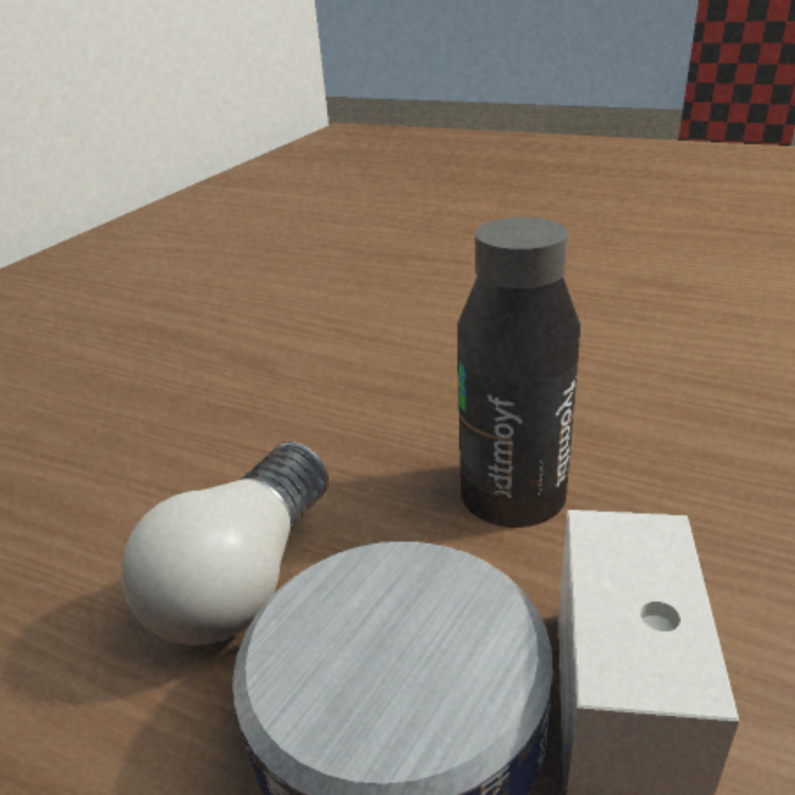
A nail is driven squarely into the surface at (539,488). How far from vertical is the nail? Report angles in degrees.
About 89°

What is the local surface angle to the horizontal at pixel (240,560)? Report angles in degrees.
About 58°

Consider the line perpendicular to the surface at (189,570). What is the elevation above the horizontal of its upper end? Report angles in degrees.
About 41°

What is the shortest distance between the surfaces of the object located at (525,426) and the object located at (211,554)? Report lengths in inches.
About 2.0 in

